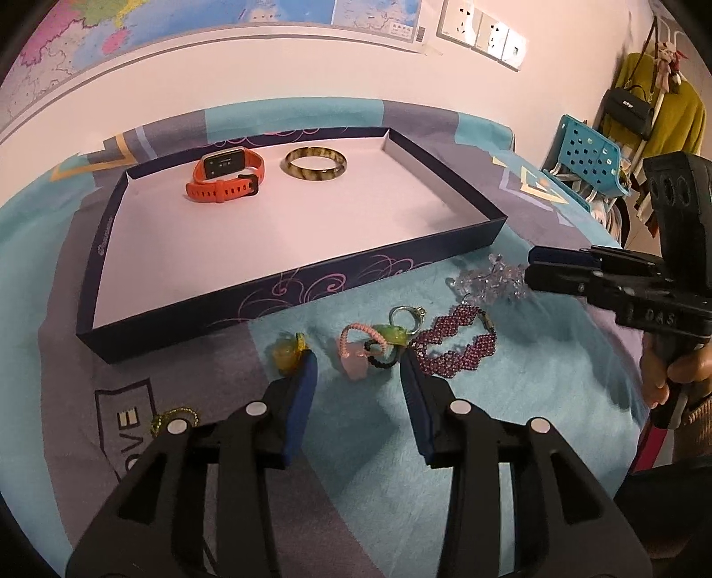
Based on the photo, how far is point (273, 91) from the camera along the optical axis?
275 mm

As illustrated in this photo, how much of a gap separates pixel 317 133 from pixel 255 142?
0.065 m

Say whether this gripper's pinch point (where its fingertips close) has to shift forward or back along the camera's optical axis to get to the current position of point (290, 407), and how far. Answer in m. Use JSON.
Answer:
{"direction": "back", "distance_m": 0.052}

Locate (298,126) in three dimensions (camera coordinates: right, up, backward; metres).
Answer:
(-0.079, 0.211, -0.309)

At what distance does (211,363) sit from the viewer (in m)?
0.118

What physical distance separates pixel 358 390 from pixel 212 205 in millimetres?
175

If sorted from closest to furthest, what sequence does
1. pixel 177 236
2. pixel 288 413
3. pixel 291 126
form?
pixel 288 413, pixel 177 236, pixel 291 126

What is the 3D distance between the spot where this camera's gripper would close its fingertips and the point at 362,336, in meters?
0.015

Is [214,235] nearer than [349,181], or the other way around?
[214,235]

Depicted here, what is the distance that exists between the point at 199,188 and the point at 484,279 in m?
0.228

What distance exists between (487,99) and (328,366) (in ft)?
1.912

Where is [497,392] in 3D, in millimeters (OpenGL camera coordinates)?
(78, -60, -132)

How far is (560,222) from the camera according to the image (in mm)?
288

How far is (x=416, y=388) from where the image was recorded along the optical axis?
91 millimetres

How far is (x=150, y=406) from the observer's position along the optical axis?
9.5 centimetres

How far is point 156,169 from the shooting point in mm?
188

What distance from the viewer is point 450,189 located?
0.778 ft

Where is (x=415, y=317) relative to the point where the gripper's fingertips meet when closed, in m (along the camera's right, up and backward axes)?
(0.034, 0.017, -0.026)

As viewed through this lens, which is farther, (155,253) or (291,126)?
(291,126)

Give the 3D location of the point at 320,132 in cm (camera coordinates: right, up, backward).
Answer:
(-4.0, 16.1, -25.2)

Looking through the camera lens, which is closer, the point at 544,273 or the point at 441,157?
the point at 544,273

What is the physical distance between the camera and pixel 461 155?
34.5 cm

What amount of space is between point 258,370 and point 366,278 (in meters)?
0.078

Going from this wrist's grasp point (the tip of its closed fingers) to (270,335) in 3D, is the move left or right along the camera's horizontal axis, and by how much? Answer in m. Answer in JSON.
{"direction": "left", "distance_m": 0.045}

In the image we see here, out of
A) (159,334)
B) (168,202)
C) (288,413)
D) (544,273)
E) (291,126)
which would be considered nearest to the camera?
(288,413)

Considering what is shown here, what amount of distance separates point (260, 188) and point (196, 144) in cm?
15.4

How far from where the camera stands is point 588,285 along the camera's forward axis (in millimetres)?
116
